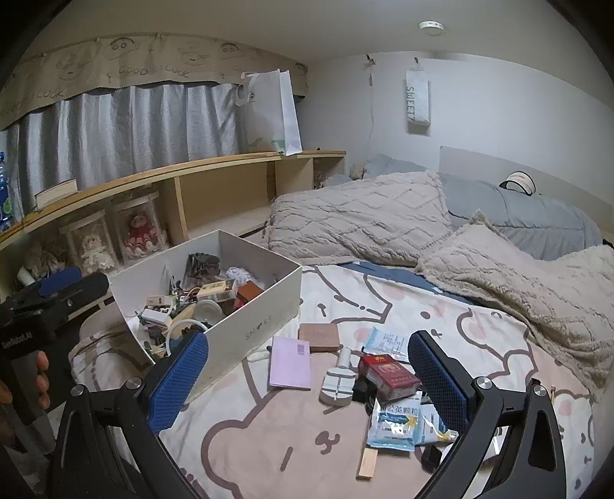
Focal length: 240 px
Can you tell how far point [198, 151] is from the camera?
Answer:
Approximately 35.4 inches.
Determine whether point [144, 384] or point [430, 145] is closer to the camera.
Answer:
Point [144, 384].
How far away does point [356, 149] sit from the point where this was shot?
Answer:
About 49.9 inches.
How far off is point [297, 101] from whoever took this picture?
Answer:
Somewhere near 51.2 inches.
